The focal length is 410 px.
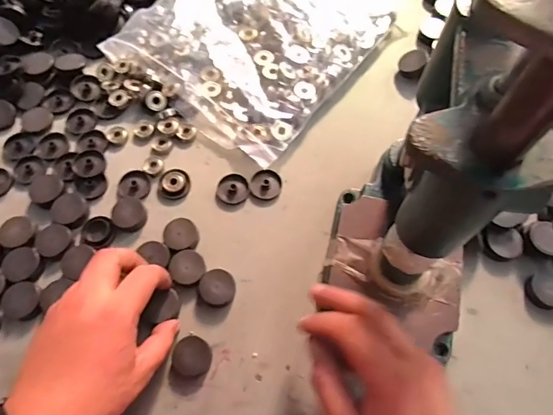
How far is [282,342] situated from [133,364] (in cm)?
12.6

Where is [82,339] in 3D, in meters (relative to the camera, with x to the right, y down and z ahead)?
(-0.130, 0.089, 0.275)

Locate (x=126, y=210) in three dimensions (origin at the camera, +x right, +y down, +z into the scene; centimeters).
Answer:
(-14.6, 0.3, 39.7)

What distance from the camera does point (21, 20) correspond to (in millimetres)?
490

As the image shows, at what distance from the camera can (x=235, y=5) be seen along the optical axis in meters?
0.477

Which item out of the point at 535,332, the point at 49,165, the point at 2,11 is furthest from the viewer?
the point at 2,11

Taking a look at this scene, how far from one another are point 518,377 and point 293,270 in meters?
0.211

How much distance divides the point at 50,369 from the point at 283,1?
1.417 feet

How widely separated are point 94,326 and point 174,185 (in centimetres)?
17.2

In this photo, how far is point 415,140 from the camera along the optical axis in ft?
0.629

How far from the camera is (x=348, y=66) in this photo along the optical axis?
1.512 ft

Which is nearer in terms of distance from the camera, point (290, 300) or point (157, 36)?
point (290, 300)

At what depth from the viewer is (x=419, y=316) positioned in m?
0.338

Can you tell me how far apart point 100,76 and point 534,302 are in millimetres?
510

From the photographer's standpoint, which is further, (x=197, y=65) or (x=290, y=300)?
(x=197, y=65)

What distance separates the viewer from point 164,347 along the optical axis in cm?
33.0

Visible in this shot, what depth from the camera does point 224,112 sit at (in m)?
0.453

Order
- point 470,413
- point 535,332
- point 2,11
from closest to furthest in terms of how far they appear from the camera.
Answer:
point 470,413
point 535,332
point 2,11

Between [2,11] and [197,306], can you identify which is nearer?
[197,306]

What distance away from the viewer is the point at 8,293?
37.0 centimetres

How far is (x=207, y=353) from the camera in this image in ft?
1.149

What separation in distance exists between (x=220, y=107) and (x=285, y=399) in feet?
0.994

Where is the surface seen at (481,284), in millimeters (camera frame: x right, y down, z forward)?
(192, 72, 382)
